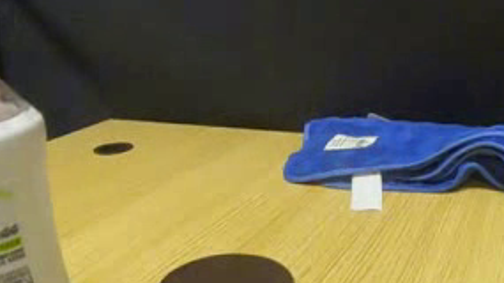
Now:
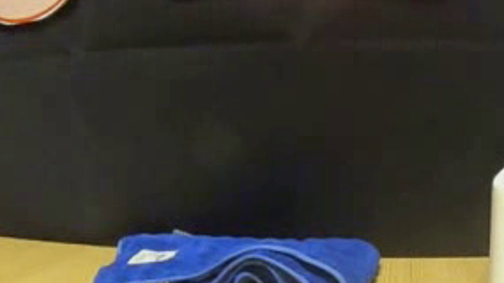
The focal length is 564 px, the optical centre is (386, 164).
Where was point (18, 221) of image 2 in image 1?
[183, 105]
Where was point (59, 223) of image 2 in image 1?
[233, 107]
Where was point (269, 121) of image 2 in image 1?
[498, 1]
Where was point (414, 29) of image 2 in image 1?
out of view
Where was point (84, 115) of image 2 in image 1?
out of view
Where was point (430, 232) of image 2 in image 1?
out of view
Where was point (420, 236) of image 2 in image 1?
out of view
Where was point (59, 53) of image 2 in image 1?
out of view
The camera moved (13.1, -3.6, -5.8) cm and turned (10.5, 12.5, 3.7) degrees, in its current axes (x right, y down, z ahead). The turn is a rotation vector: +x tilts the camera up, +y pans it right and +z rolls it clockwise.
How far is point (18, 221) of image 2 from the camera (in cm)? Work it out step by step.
Match in image 1: (183, 105)
Lens distortion: too large to triangulate
Estimated depth ~ 80.9 cm
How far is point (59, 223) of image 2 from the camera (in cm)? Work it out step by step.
Match in image 1: (233, 107)
Lens distortion: too large to triangulate
Estimated depth ~ 80.0 cm
